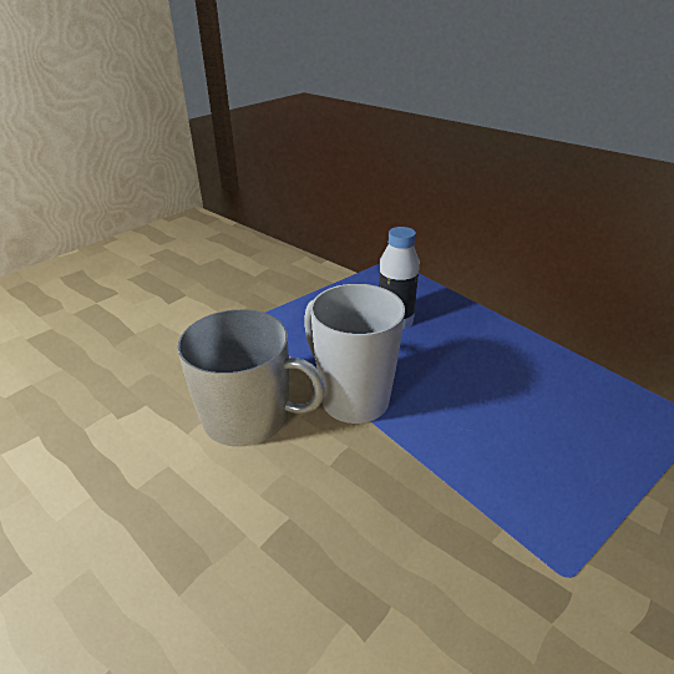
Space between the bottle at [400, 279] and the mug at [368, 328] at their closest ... 3.7 in
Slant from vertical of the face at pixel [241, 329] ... 1 degree
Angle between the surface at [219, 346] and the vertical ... 3 degrees
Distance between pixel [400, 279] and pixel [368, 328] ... 3.9 in
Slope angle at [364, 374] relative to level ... 86 degrees
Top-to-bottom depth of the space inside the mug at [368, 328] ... 4.3 in
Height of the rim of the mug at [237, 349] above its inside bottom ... 3.7 in
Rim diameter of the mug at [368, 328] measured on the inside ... 3.2 in
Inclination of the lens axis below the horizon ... 36 degrees
